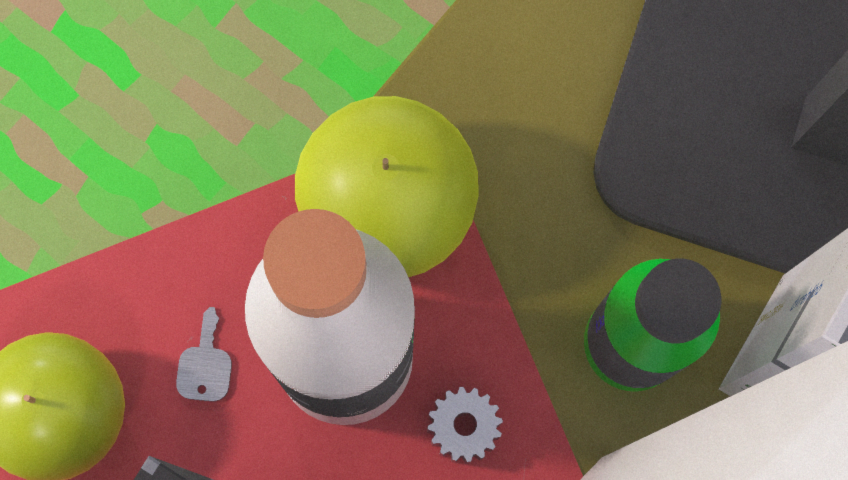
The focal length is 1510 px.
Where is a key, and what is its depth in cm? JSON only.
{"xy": [205, 365], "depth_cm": 66.6}
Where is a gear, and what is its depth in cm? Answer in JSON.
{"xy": [472, 411], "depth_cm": 64.9}
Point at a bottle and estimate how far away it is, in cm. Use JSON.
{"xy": [332, 317], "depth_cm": 46.5}
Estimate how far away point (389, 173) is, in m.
0.613
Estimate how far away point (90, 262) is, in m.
0.678
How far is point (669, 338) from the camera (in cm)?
55.8
